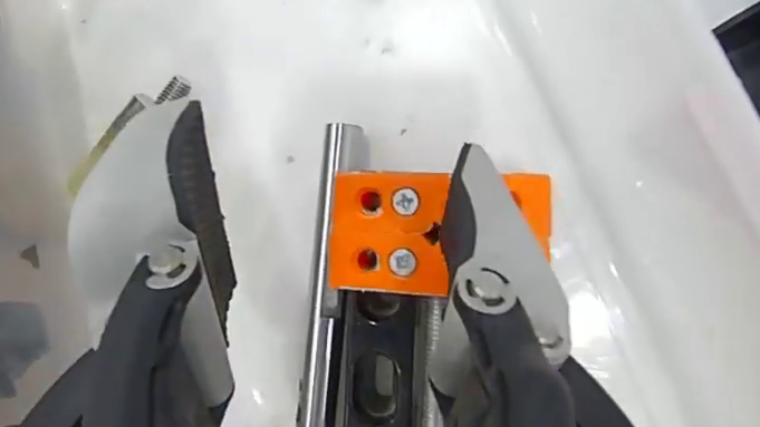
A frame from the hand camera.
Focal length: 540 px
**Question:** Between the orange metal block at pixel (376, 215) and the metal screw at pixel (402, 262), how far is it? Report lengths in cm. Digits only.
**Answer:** 1.3

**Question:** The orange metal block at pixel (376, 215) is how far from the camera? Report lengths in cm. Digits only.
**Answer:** 13.6

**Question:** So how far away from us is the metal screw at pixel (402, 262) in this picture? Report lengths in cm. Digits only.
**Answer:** 13.3

